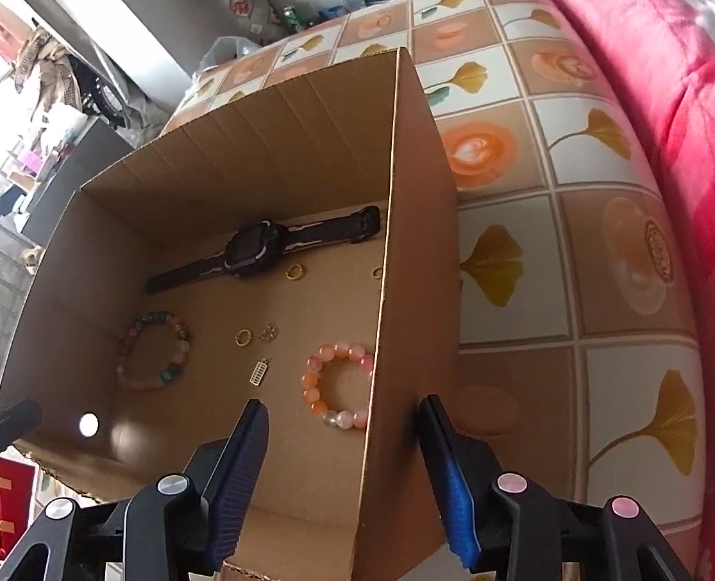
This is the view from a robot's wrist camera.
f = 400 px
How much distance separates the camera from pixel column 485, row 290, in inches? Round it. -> 8 inches
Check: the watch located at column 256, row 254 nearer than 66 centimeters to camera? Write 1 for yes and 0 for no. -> 1
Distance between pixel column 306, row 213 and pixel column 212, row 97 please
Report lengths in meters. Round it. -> 0.36 meters
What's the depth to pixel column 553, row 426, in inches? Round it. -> 6 inches
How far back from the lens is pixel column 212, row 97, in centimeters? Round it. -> 51 centimeters
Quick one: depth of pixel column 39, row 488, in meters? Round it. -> 0.29 meters
